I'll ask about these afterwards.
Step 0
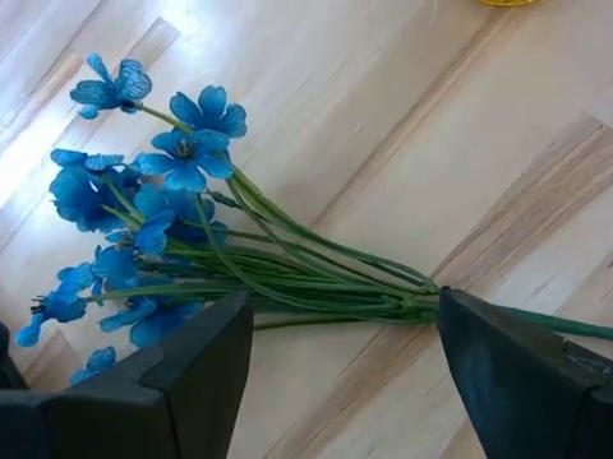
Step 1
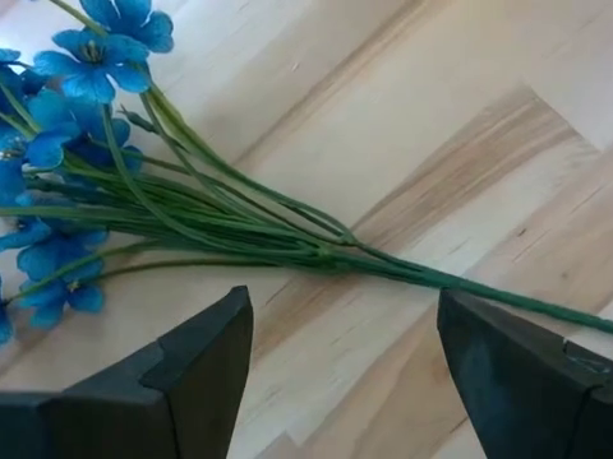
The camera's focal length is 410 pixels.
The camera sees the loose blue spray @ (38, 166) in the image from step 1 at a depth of 146 millimetres.
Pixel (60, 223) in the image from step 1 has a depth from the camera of 175 millimetres.
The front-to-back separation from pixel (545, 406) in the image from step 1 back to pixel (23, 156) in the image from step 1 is 84 millimetres.
